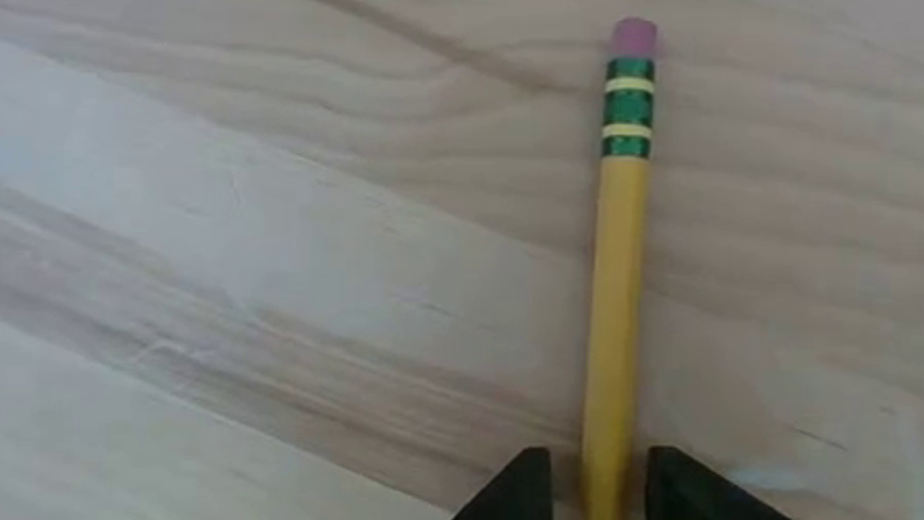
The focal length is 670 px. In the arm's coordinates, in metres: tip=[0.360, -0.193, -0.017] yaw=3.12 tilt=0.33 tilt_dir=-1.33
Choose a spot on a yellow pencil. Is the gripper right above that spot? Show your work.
Yellow pencil: pixel (626, 123)
Going straight down, the gripper lands at: (595, 467)
Error right in the picture ~ 0.004 m
Error up in the picture ~ 0.049 m
Picture right, in the arm's axes = (cos(yaw), sin(yaw)) = (cos(3.12), sin(3.12)) = (-1.000, 0.022)
Picture up, in the arm's axes = (-sin(yaw), cos(yaw)) = (-0.022, -1.000)
Move = error right * picture right + error up * picture up = 0.004 * (-1.000, 0.022) + 0.049 * (-0.022, -1.000) = (-0.005, -0.049) m
New position = tip + move = (0.360, -0.193) + (-0.005, -0.049) = (0.355, -0.242) m
Length of the move = sqrt((-0.005)**2 + (-0.049)**2) = 0.049 m
Lined up (within 0.02 m)? 0.049 >= 0.02, so no
